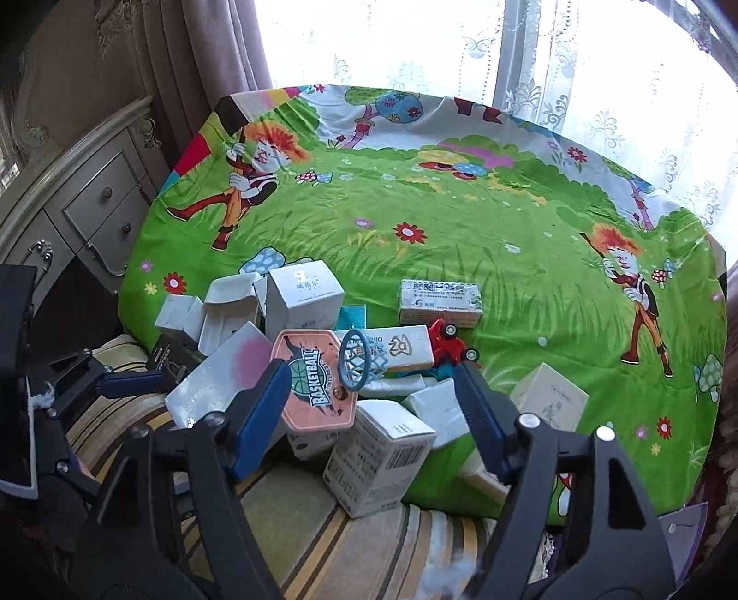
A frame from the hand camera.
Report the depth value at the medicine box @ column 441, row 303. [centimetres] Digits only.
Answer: 24
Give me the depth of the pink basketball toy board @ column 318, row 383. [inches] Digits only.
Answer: 6
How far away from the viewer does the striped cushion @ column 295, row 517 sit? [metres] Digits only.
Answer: 0.12
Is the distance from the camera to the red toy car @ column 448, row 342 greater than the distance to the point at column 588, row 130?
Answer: Nope.
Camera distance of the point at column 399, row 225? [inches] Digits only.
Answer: 13
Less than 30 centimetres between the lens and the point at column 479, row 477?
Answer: Yep.
